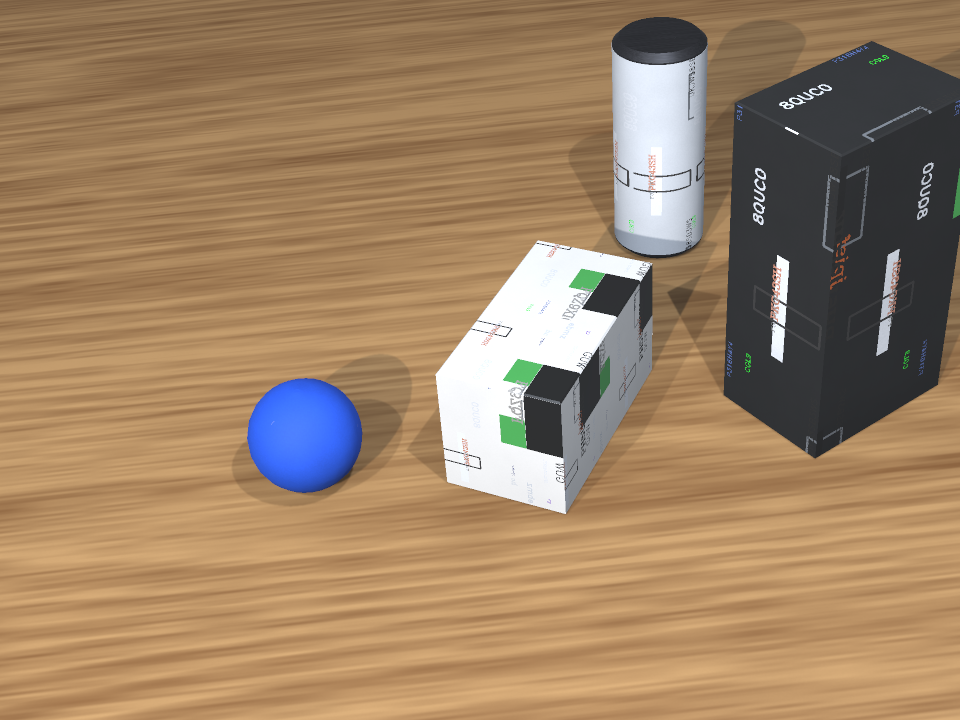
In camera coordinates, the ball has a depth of 74 centimeters.
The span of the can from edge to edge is 5 centimeters.
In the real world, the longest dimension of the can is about 14 centimeters.
